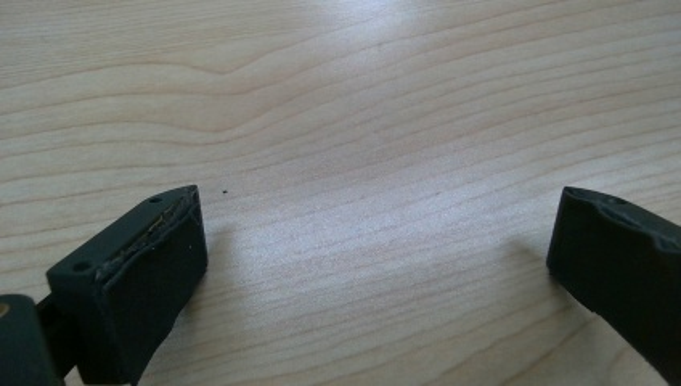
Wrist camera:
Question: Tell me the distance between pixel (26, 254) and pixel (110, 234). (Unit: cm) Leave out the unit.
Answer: 5.8

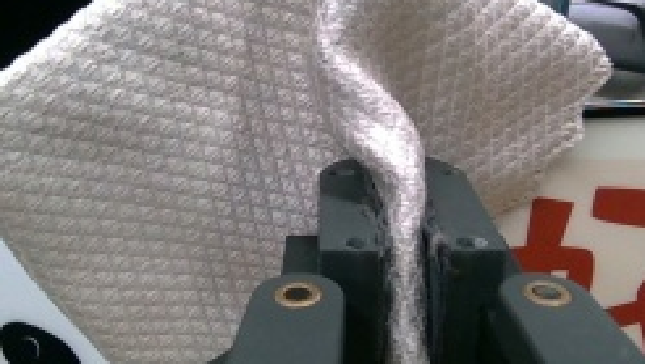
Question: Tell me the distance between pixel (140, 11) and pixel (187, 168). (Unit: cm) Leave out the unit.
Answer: 2.9

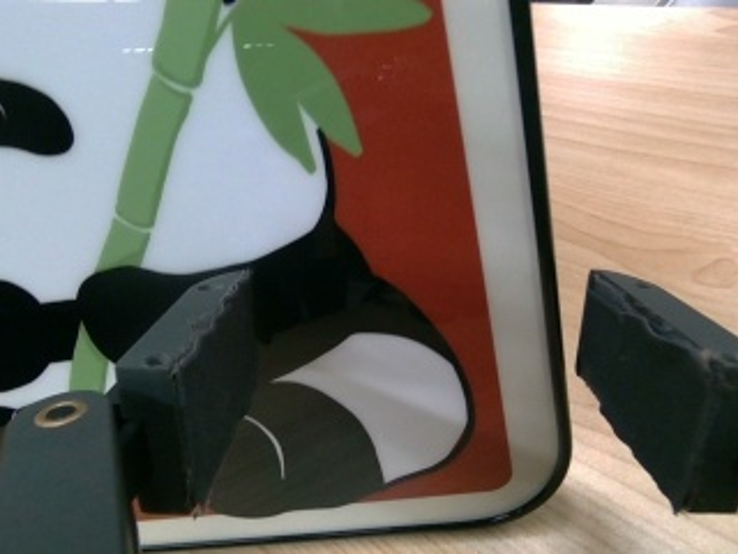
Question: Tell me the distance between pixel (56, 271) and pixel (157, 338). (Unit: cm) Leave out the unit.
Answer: 5.1

